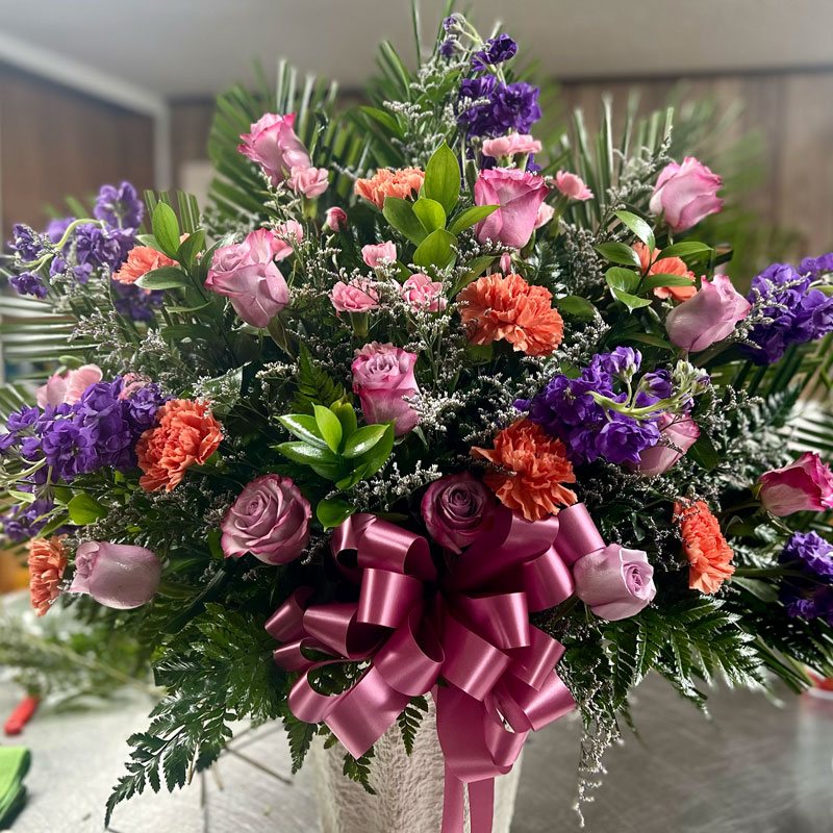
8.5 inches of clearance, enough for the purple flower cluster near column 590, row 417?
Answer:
Yes
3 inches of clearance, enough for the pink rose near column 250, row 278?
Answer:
Yes
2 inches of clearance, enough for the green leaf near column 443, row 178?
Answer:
Yes
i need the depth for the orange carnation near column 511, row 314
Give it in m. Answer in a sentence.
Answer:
Seen from the camera, the orange carnation near column 511, row 314 lies at a depth of 0.747 meters.
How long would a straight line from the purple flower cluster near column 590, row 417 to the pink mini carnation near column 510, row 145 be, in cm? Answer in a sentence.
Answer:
The segment joining the purple flower cluster near column 590, row 417 and the pink mini carnation near column 510, row 145 has a length of 23.7 centimeters.
